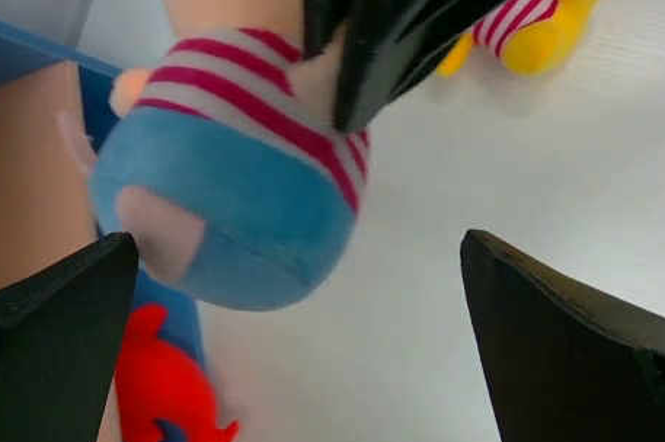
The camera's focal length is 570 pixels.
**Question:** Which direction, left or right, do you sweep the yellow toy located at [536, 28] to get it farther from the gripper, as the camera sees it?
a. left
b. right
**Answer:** b.

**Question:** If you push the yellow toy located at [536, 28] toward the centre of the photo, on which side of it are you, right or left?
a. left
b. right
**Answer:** b.

